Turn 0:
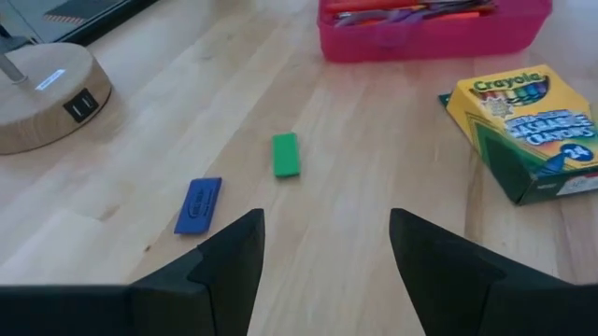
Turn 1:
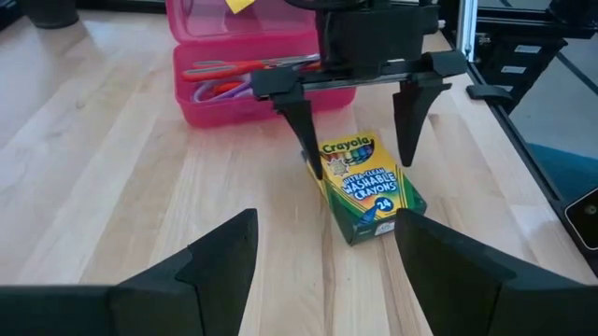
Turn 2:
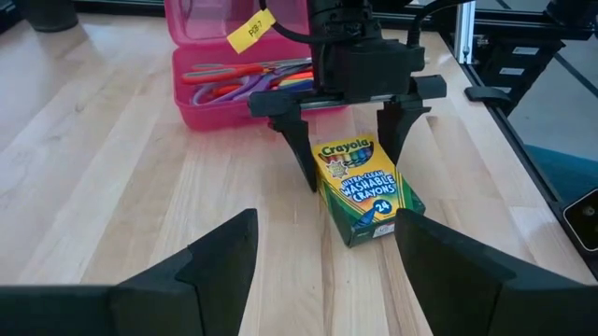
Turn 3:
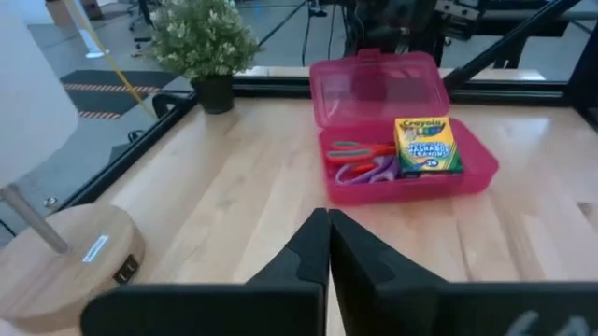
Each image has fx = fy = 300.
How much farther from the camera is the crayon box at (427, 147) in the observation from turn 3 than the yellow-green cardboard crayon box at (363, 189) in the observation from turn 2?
11.9 cm

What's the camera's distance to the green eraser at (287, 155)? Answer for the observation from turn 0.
23.2 cm

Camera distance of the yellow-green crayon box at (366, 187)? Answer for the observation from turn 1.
26.9 cm

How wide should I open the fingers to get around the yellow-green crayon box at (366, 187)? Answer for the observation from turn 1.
7.4 cm

